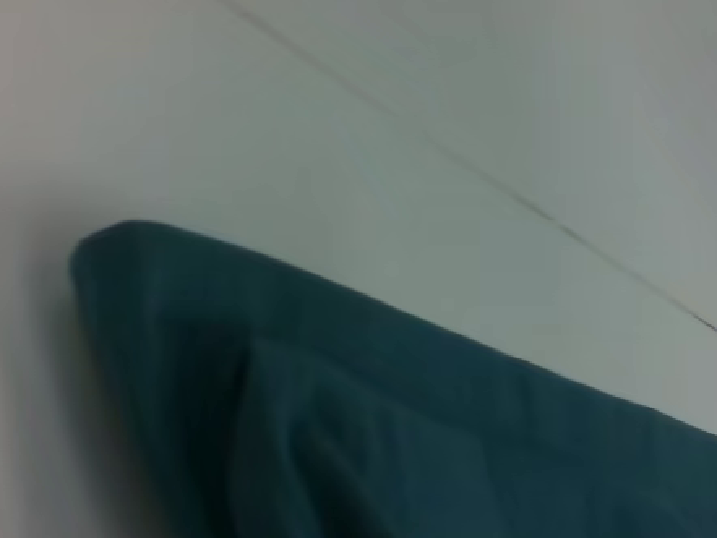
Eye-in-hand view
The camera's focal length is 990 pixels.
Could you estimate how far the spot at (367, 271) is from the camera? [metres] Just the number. 0.304
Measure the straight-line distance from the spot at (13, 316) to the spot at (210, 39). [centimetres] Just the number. 12.9
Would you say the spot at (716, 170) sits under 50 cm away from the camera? No
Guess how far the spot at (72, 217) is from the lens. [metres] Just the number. 0.229
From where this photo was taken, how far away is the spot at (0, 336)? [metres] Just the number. 0.200
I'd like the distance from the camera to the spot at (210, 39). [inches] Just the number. 11.9
